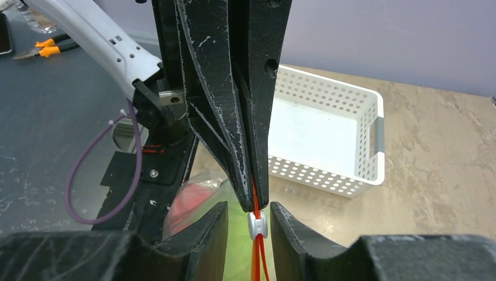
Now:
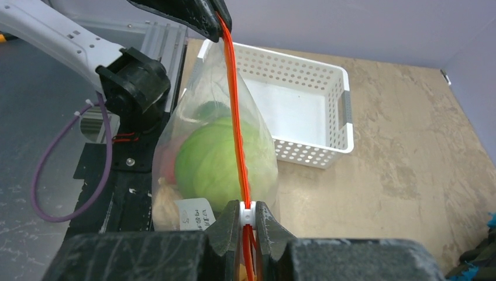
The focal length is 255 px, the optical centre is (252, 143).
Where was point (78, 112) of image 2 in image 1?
[112, 121]
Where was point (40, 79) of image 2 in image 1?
[83, 88]
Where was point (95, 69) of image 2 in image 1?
[132, 82]
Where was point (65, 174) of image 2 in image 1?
[93, 179]
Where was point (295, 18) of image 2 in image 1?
[331, 39]
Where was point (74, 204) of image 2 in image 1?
[98, 210]
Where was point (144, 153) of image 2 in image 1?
[167, 166]
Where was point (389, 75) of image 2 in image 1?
[430, 102]
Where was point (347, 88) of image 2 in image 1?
[381, 114]
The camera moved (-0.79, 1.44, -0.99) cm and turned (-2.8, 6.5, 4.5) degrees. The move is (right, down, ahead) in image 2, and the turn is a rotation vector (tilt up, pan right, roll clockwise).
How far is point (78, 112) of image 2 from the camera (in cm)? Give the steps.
Same point in image 1: (112, 121)
Lens distortion: small
Corrected for the turn = (112, 121) rotated by (2.8, -6.5, -4.5) degrees = (69, 119)
Shift in x = 69 - 78 = -9 px, too small to triangulate
Depth by eye ≈ 44.9 cm
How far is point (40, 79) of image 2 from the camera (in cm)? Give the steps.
Same point in image 1: (83, 88)
Lens distortion: small
Corrected for the turn = (83, 88) rotated by (2.8, -6.5, -4.5) degrees = (31, 85)
Shift in x = 31 - 40 = -9 px, too small to triangulate
Depth by eye ≈ 48.3 cm
